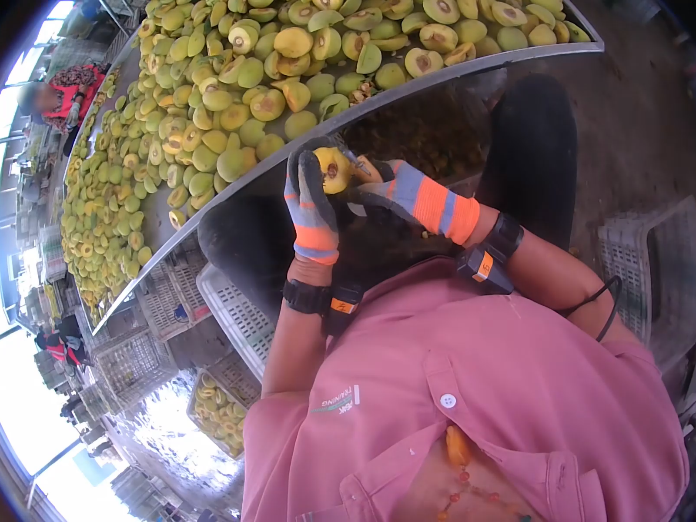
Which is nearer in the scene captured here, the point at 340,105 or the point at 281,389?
the point at 281,389

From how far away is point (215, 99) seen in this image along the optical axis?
1.262 ft

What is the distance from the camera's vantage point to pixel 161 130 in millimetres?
472

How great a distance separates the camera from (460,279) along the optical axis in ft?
0.969

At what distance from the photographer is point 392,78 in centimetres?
33.7

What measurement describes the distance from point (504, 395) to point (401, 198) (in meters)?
0.205

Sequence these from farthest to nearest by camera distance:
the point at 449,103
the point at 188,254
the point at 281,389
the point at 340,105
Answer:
the point at 188,254 → the point at 449,103 → the point at 340,105 → the point at 281,389

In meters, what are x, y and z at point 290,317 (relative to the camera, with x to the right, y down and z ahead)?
(-0.076, 0.074, 0.340)

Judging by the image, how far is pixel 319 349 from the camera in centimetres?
35.6

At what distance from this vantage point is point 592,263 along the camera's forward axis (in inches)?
26.24

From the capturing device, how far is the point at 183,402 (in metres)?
1.582

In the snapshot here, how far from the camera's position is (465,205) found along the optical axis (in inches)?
10.16

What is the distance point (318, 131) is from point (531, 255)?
13.16 inches

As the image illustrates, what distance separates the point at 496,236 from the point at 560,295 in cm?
10.6

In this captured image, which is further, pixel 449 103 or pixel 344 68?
pixel 449 103

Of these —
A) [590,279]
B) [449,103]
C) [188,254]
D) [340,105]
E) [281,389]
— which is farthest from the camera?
[188,254]

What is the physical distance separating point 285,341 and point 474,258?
0.837 feet

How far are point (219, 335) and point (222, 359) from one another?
0.279 metres

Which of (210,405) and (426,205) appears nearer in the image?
(426,205)

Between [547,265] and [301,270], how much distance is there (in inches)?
11.27

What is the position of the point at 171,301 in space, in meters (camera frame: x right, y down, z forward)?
(-0.875, 0.185, 1.101)

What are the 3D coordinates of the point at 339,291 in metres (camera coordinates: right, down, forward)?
(-0.011, 0.036, 0.324)

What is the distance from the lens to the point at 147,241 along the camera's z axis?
2.246ft
